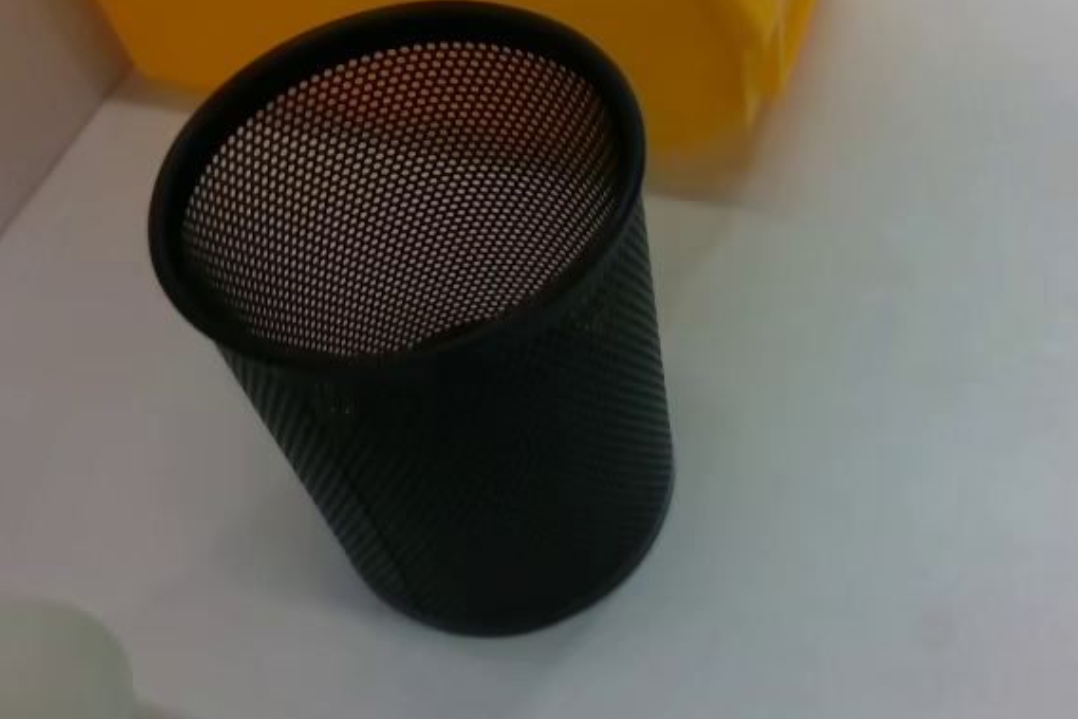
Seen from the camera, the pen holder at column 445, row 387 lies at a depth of 17.4 centimetres.
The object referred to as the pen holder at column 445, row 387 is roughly 12.8 centimetres long.
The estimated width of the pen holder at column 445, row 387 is 7.8 centimetres.
